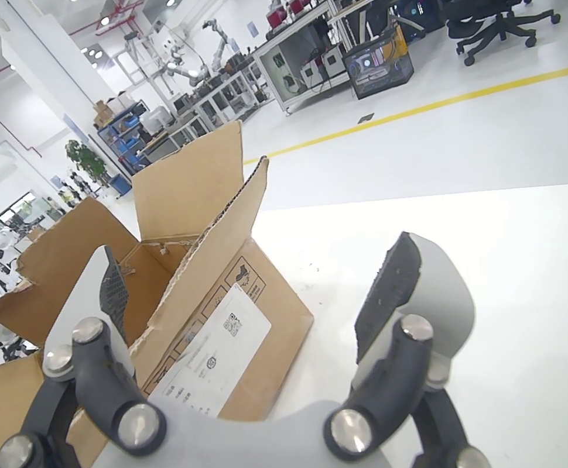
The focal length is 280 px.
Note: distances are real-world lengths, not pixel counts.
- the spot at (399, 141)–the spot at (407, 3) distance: 2.56 m.
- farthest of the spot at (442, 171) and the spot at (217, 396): The spot at (442, 171).
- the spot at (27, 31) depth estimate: 4.45 m.
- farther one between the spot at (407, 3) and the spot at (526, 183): The spot at (407, 3).
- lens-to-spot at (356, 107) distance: 2.68 m.
